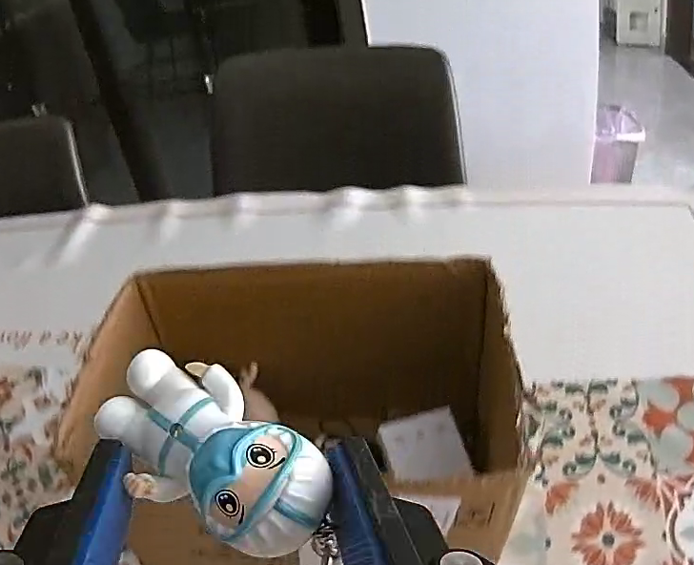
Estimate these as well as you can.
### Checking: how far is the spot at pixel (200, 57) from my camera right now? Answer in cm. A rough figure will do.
157 centimetres

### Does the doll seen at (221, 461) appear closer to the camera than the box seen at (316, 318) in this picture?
yes

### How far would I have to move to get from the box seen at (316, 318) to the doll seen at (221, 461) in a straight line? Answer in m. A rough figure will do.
0.28 metres

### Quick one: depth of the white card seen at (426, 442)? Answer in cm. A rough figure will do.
35 centimetres

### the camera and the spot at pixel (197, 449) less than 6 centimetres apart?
no

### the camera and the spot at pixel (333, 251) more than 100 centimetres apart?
no

